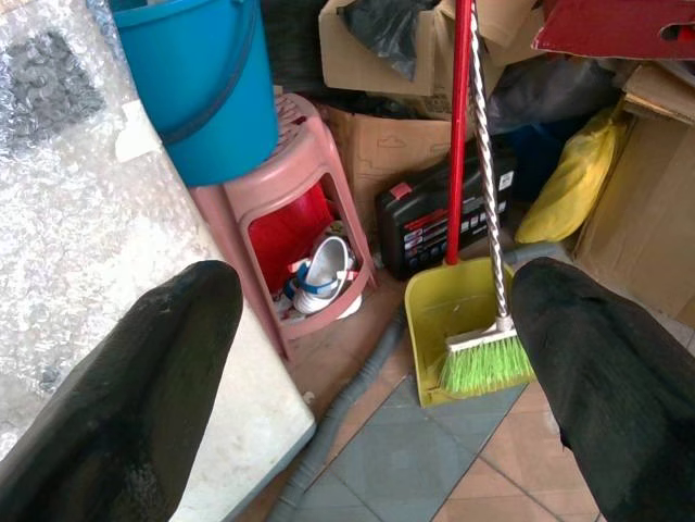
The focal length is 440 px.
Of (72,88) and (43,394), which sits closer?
(72,88)

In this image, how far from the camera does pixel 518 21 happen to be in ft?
2.15

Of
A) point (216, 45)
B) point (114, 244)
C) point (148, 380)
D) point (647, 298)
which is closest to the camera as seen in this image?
point (148, 380)

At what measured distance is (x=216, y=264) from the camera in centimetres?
9.3

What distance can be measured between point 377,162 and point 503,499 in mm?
657

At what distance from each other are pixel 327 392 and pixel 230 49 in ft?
2.05

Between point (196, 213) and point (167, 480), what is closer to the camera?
point (167, 480)

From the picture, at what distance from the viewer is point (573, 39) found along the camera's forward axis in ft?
1.67

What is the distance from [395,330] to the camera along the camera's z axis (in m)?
0.91

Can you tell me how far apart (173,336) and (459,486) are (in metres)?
0.81

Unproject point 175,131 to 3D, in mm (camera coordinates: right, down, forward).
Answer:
(-218, -161, 544)

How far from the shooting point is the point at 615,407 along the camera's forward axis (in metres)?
0.07

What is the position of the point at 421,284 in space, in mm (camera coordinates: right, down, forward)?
(142, 47, 874)

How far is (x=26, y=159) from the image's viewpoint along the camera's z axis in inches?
10.27

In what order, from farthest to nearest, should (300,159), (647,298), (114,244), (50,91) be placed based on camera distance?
(647,298) → (300,159) → (114,244) → (50,91)

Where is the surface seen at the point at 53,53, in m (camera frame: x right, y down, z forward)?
(-0.171, -0.119, 0.251)

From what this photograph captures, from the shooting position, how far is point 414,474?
77.6cm

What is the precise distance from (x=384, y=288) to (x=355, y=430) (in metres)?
0.31

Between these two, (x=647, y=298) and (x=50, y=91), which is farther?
(x=647, y=298)

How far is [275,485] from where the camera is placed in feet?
2.59

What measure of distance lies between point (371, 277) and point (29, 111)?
2.466 feet

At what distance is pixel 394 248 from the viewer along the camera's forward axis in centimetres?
91.5

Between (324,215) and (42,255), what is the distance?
658 mm
